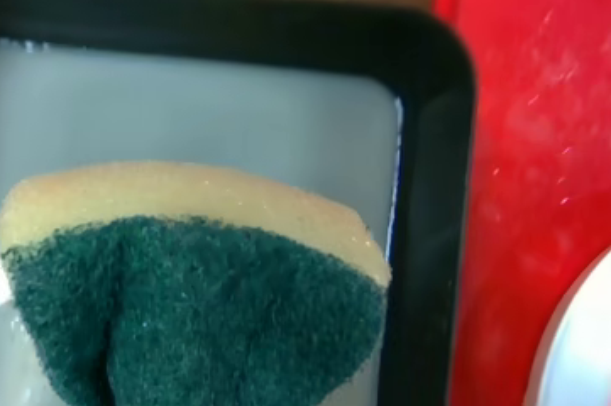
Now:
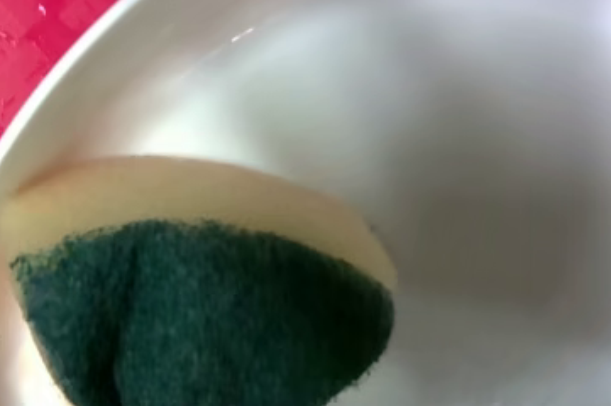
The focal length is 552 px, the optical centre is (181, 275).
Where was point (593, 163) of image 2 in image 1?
out of view
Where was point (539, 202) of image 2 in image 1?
out of view
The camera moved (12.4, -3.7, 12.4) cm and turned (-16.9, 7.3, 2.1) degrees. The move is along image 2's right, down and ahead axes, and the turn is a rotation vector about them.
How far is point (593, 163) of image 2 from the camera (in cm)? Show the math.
Match in image 1: out of view, so can't triangulate
Depth by eye ≈ 9.6 cm
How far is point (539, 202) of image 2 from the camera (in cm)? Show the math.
Match in image 1: out of view, so can't triangulate
Depth by eye ≈ 9.7 cm
